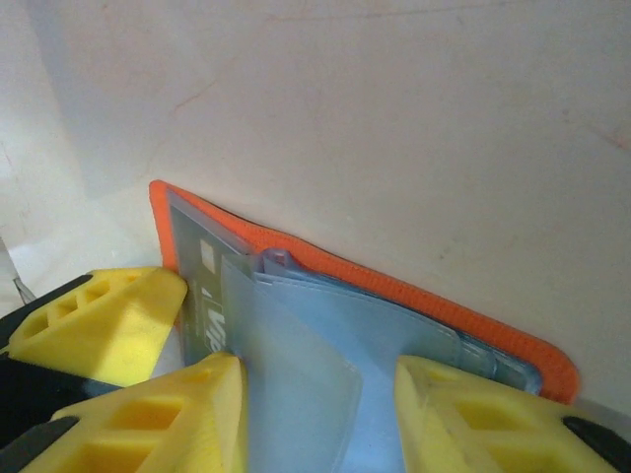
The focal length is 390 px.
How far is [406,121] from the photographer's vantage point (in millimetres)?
74

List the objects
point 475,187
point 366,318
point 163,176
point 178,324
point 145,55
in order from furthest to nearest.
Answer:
1. point 178,324
2. point 163,176
3. point 145,55
4. point 366,318
5. point 475,187

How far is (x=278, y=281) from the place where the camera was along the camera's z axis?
11.1 centimetres

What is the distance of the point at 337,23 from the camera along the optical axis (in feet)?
0.248

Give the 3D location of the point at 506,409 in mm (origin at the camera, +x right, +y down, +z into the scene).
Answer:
(35, 31, 69)

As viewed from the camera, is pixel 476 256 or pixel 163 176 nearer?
pixel 476 256

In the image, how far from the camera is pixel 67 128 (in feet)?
0.632

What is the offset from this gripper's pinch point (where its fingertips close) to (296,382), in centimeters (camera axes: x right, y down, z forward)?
(-0.7, 1.3, 2.9)

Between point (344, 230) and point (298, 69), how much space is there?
38 millimetres

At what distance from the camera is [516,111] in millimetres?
61

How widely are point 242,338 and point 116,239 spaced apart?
0.111m

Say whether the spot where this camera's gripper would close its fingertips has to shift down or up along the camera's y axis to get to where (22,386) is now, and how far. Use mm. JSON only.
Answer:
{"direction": "down", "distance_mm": 20}

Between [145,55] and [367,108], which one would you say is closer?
[367,108]

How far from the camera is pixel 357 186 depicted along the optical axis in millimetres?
88

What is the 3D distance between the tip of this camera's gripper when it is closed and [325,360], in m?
0.016

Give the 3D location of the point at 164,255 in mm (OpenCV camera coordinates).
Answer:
(-66, 8, 170)

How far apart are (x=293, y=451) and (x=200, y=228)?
8.8 centimetres

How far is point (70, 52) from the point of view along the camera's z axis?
15.8 cm

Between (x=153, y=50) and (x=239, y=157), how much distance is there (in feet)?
0.150

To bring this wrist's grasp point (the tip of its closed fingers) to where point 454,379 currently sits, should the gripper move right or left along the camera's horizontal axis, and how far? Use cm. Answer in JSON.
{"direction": "right", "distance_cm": 2.7}

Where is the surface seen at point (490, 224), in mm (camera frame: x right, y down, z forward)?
(32, -2, 71)

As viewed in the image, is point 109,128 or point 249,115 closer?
point 249,115

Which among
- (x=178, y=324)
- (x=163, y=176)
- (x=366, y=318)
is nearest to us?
(x=366, y=318)

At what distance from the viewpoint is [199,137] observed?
0.395ft

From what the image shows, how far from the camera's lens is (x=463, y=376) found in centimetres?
7.9

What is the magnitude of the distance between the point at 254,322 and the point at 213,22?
8.8 centimetres

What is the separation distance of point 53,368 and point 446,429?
0.472ft
